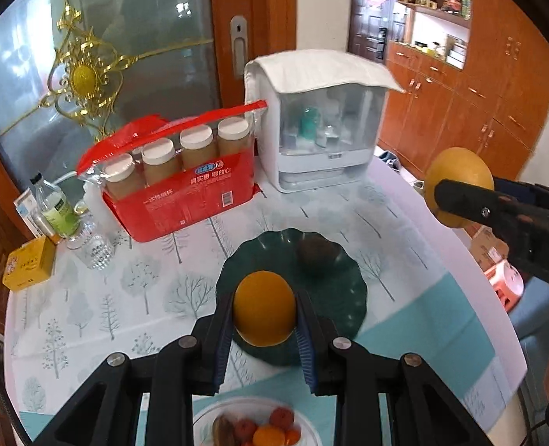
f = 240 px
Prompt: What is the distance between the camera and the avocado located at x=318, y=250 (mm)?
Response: Around 373 mm

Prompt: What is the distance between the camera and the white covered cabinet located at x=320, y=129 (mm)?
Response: Around 447 mm

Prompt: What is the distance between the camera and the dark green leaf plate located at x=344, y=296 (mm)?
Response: Around 367 mm

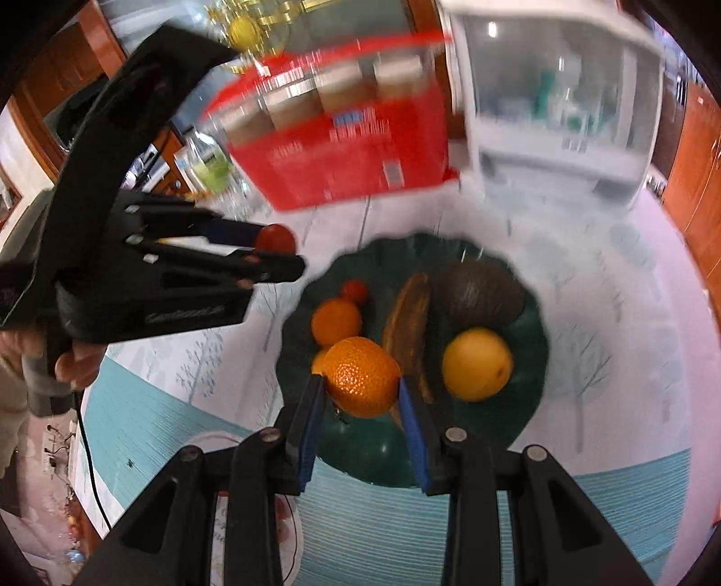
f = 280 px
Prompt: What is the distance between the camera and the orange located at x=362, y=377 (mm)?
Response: Around 115 mm

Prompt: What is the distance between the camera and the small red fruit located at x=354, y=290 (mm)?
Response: Around 263 mm

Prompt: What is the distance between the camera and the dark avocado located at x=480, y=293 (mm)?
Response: Around 195 mm

